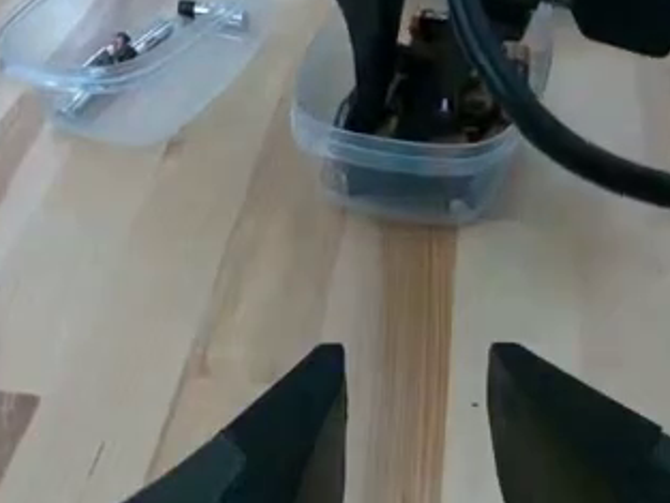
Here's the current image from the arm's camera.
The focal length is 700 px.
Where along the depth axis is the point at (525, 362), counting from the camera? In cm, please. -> 9.6
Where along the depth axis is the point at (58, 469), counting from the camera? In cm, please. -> 21.8
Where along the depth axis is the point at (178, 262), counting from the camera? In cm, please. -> 27.6
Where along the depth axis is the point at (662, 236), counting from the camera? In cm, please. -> 26.9
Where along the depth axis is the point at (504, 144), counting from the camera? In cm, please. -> 26.8
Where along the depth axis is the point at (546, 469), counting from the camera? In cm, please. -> 7.9
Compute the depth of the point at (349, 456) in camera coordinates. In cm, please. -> 21.5
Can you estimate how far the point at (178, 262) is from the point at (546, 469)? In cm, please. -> 21.5
